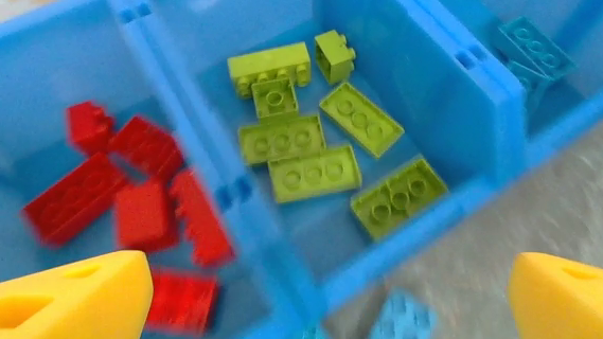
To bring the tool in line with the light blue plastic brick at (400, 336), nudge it right.
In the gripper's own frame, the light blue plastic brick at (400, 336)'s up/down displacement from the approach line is 6 inches down.
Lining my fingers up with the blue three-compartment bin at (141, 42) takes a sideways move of 4 inches left.
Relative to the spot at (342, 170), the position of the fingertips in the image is lower.
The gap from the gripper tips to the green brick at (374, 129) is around 10 inches.
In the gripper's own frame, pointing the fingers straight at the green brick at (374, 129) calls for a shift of 1 inch right and 3 inches down.
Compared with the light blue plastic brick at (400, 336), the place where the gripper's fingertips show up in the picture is higher.
